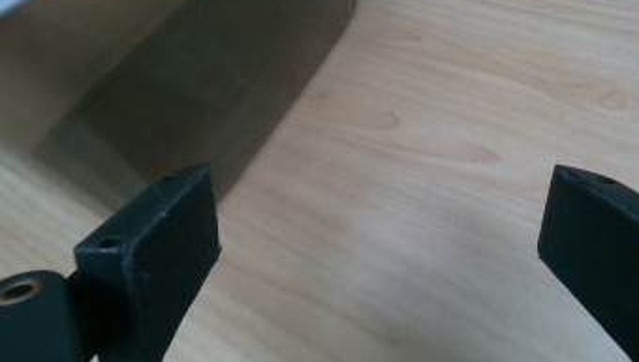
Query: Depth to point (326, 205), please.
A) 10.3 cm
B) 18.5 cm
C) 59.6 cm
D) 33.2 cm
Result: B) 18.5 cm
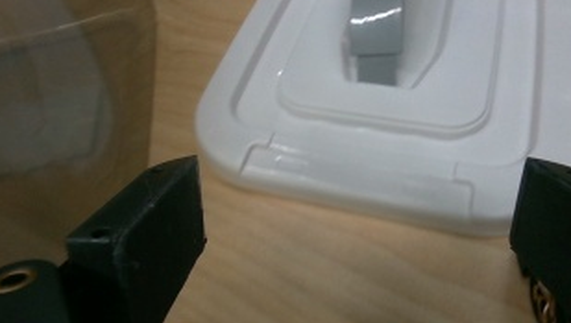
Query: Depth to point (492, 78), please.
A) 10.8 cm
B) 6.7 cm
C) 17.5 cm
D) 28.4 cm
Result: C) 17.5 cm
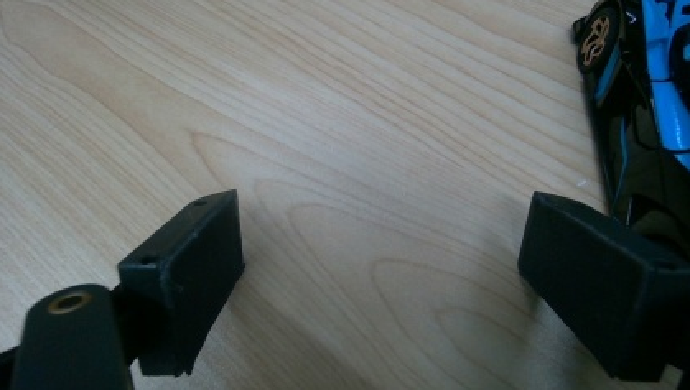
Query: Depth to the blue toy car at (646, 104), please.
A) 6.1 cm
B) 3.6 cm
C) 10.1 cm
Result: C) 10.1 cm
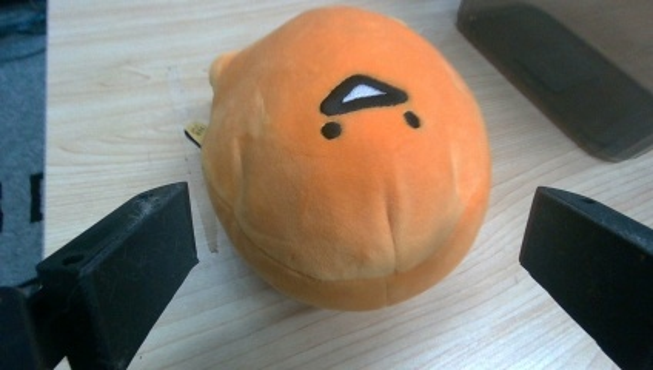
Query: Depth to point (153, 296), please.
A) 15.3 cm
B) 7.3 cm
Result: B) 7.3 cm
